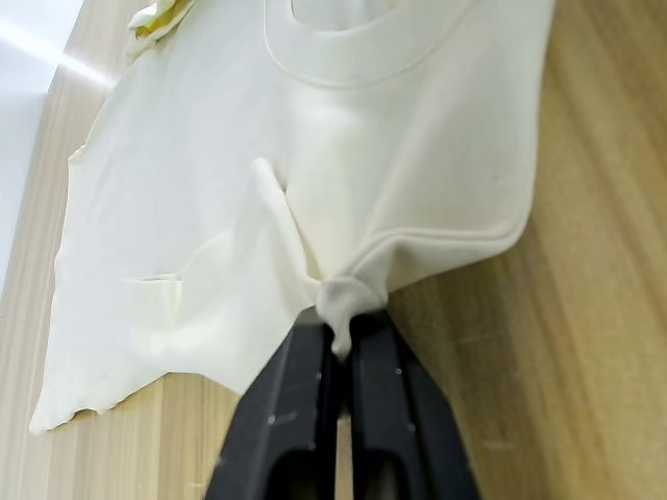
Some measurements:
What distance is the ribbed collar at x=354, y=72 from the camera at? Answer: ~0.117 m
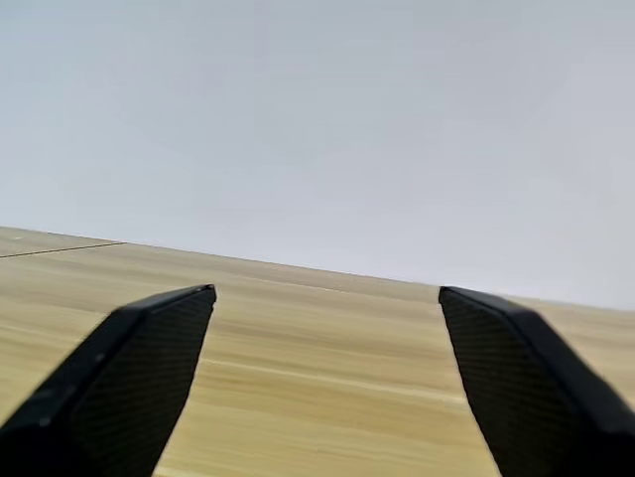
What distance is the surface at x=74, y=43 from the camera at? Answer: ~0.533 m
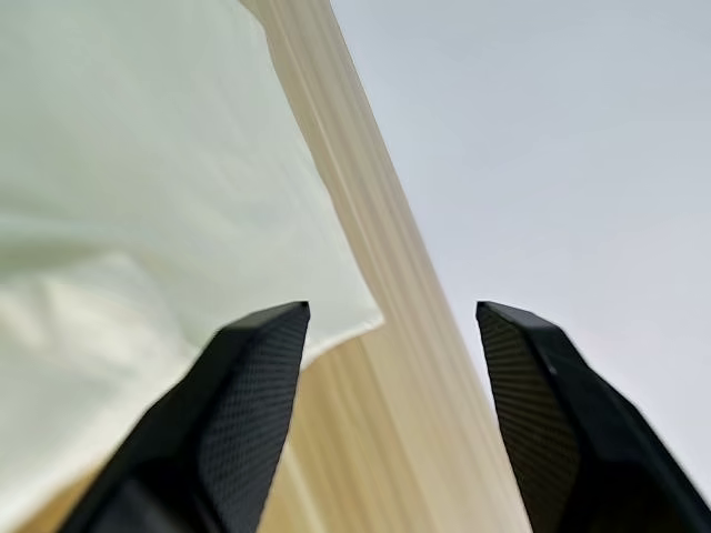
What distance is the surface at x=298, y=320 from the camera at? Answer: ~0.093 m
